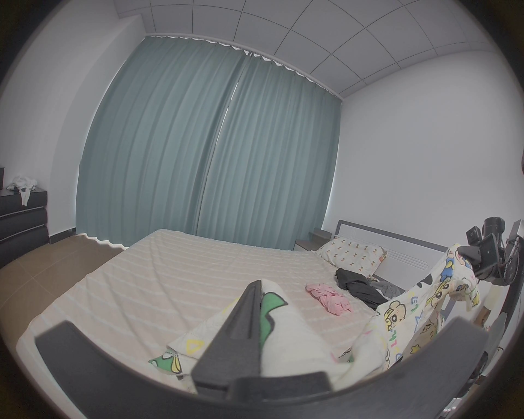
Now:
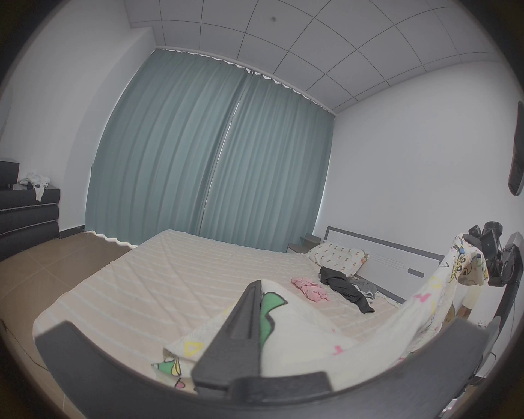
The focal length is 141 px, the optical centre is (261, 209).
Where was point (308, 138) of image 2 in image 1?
[314, 123]
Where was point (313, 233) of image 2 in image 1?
[323, 227]
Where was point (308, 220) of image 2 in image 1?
[317, 213]
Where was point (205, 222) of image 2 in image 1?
[203, 219]
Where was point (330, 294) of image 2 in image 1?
[352, 303]
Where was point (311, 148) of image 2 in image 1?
[318, 135]
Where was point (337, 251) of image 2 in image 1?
[351, 248]
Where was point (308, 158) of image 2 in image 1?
[315, 145]
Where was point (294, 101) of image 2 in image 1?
[298, 84]
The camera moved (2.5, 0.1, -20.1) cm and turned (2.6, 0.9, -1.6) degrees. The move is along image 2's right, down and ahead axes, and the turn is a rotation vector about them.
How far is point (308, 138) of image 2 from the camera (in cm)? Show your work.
Match in image 1: (314, 123)
Lens distortion: too large to triangulate
Depth by eye ≈ 202.5 cm
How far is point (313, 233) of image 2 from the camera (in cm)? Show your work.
Match in image 1: (323, 227)
Lens distortion: small
With the camera's turn undone = (323, 227) rotated by (-2.6, -0.9, 1.6) degrees = (320, 235)
Disparity in x = 320 - 313 = 7 px, too small to triangulate
Depth by eye ≈ 217.8 cm
